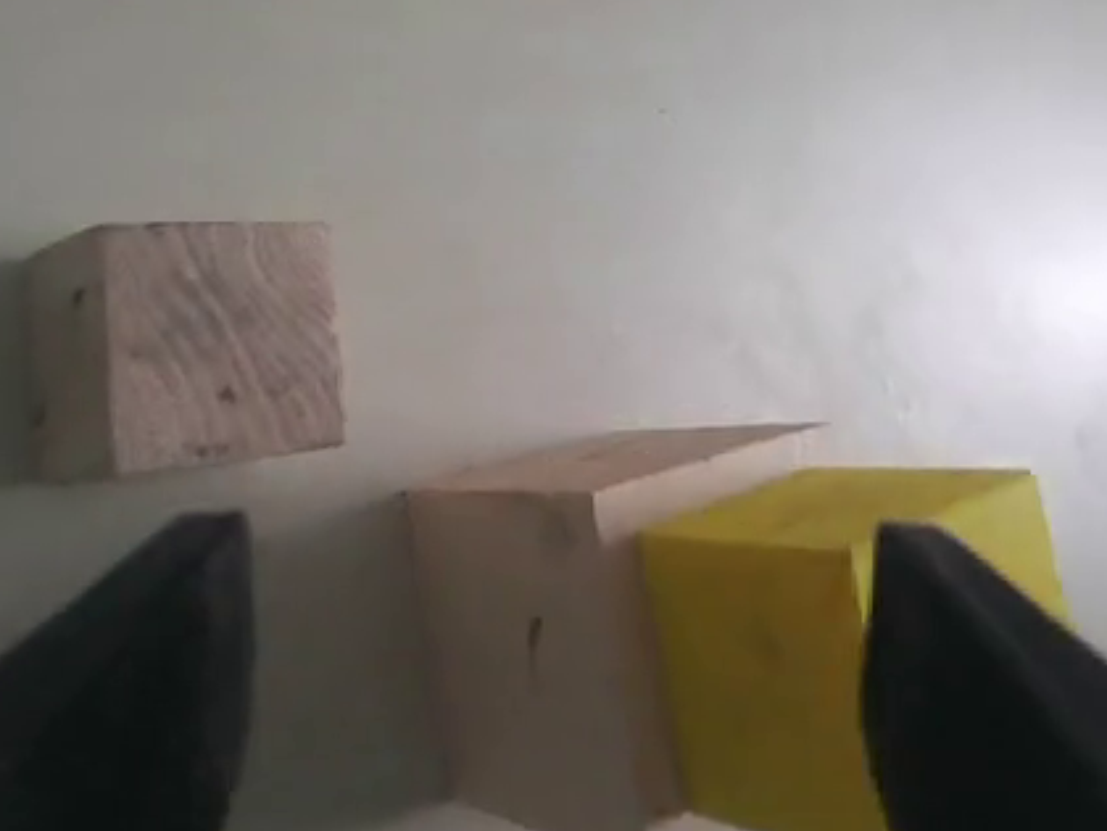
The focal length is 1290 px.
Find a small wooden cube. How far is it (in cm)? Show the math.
Pixel: (183, 338)
Edge pixels: (32, 359), (333, 328)
Span in the image = sqrt((333 - 32)^2 + (359 - 328)^2) = 303 px
Actual span: about 6.6 cm
Depth = focal length * actual span / span in the image = 1290 * 6.6 / 303 = 28.1 cm
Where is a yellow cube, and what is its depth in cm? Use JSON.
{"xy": [763, 589], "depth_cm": 25.3}
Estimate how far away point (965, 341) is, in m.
0.497
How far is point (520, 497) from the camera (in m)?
0.298
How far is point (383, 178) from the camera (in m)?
0.352
